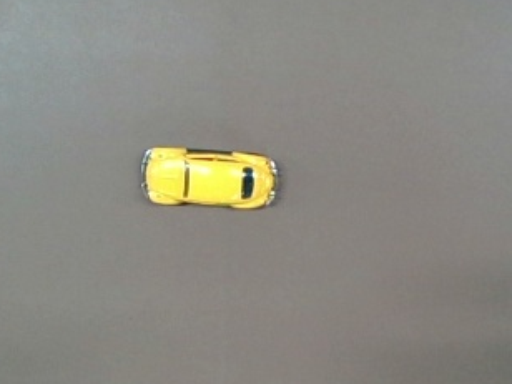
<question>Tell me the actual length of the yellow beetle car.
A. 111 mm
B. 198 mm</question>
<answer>A.</answer>
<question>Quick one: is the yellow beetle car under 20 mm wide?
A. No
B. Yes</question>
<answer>A.</answer>
